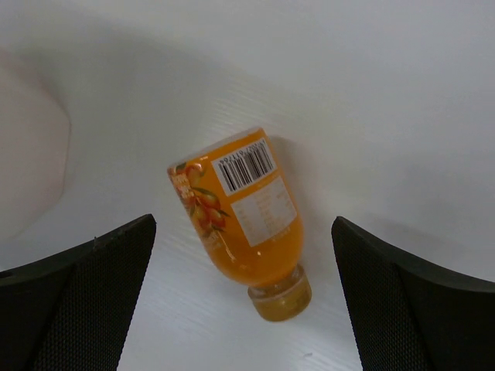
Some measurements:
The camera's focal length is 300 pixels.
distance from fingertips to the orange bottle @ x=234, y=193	1.5 cm.
